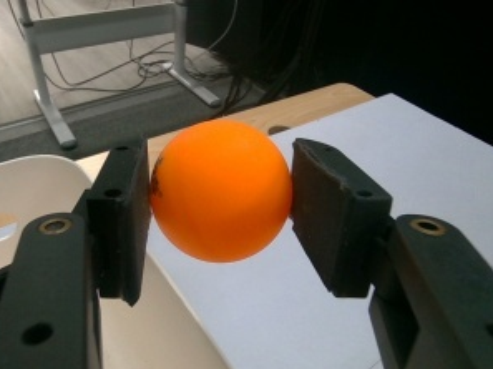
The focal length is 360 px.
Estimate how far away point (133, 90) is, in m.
2.020
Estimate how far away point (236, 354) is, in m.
0.296
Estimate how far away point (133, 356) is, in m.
0.273
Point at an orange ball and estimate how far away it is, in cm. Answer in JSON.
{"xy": [223, 190], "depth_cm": 10.5}
